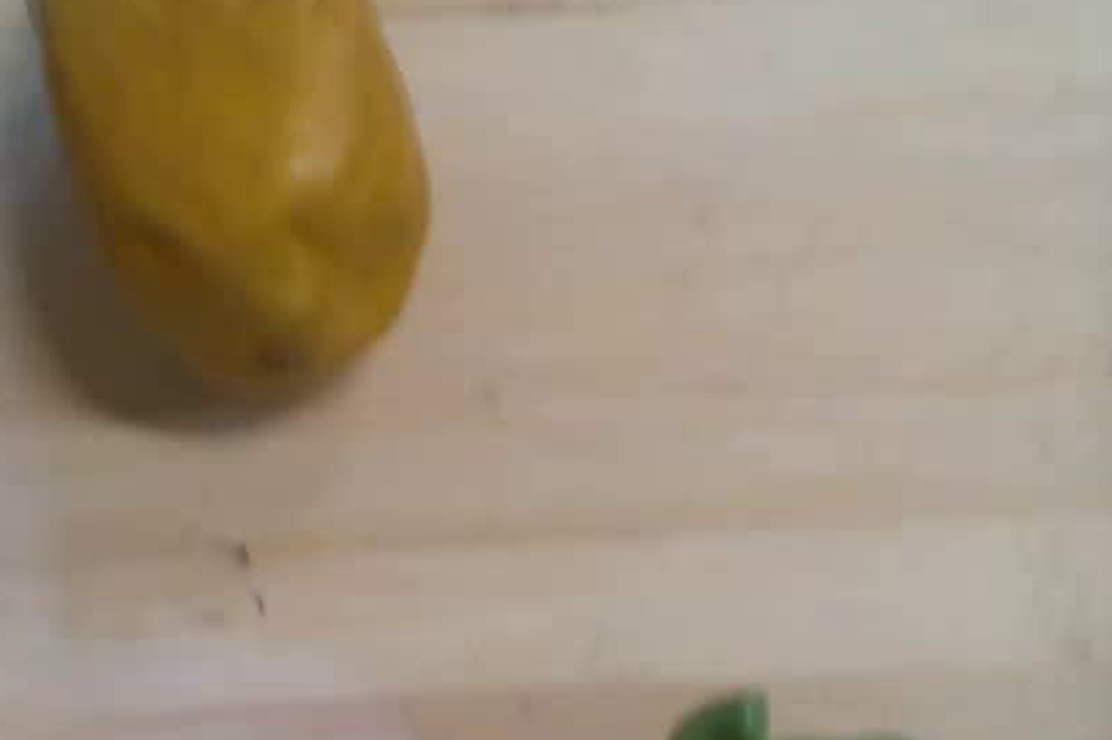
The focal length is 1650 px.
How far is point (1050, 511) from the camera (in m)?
0.277
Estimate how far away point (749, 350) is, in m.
0.283
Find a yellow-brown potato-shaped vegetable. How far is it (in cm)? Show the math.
Position in the image: (228, 94)
Endpoints: (73, 171), (399, 78)
Span in pixels = sqrt((399 - 73)^2 + (171 - 78)^2) = 339 px
Actual span: about 5.0 cm
Distance from the camera = focal length * actual span / span in pixels = 1650 * 5.0 / 339 = 24.3 cm
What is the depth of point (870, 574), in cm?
27.4
